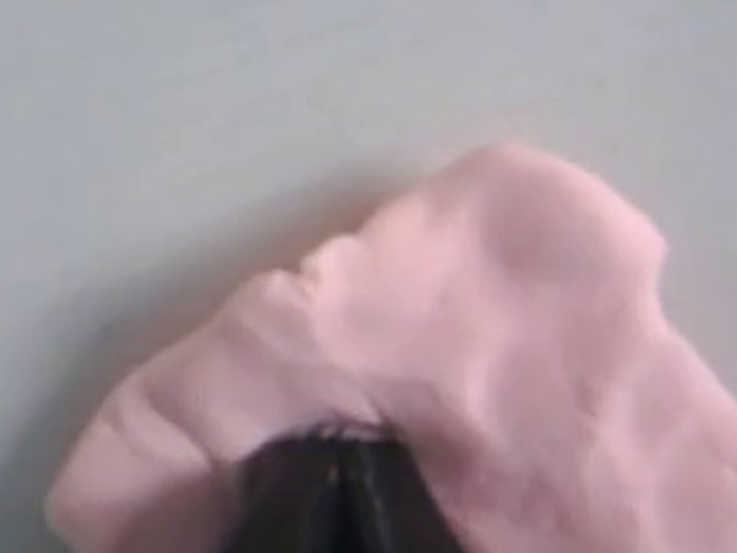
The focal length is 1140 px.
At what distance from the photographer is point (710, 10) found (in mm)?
121

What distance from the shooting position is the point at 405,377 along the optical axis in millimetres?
113

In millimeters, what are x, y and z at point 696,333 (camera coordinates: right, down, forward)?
(36, 6, 128)

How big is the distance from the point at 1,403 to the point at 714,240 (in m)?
0.079

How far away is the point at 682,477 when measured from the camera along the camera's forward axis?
11.9 cm

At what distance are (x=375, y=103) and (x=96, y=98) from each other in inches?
1.12

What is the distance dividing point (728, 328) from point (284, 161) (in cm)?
5.3

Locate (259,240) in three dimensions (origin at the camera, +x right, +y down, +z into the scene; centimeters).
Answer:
(-1.1, -0.4, 11.9)

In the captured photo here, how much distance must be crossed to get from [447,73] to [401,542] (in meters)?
0.050

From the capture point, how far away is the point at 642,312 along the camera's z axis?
116 mm

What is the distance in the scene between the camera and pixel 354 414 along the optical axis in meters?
0.113

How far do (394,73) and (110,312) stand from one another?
1.53 inches

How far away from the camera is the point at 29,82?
114 millimetres

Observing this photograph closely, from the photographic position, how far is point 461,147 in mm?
120

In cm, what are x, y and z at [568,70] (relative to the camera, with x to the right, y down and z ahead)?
(2.1, -2.2, 12.0)

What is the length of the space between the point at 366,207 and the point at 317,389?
0.81 inches

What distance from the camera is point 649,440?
0.118 m

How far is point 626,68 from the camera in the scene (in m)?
0.121
